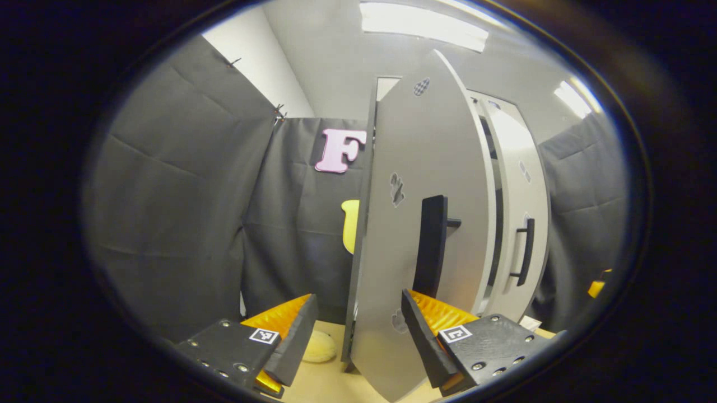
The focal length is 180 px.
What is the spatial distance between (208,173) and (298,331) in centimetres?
70.0

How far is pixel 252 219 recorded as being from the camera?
715 mm

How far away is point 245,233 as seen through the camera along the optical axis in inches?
27.42

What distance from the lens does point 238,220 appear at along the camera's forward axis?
2.184 feet

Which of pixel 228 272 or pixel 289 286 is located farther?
pixel 289 286

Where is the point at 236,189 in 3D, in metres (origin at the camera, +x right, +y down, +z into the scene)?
(-0.526, -0.072, 0.650)

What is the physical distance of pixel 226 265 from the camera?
0.55 m

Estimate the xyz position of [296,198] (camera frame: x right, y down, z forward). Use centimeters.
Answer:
(-27.1, -2.8, 75.3)

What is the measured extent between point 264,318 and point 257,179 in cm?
80.5

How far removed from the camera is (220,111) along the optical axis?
0.48 m

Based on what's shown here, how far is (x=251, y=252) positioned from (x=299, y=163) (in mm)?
520

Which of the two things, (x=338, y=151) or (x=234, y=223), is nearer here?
(x=234, y=223)

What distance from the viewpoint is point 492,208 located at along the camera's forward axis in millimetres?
104

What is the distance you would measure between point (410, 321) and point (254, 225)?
799 mm

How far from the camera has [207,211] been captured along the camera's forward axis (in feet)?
1.61

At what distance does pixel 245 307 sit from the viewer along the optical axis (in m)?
0.56

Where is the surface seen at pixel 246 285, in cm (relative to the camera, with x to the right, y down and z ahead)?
(-50.4, 42.1, 61.9)

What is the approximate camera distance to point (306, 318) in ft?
0.33

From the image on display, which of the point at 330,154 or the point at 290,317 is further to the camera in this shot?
the point at 330,154

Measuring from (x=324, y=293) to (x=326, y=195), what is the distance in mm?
499

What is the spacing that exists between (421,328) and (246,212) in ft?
2.77
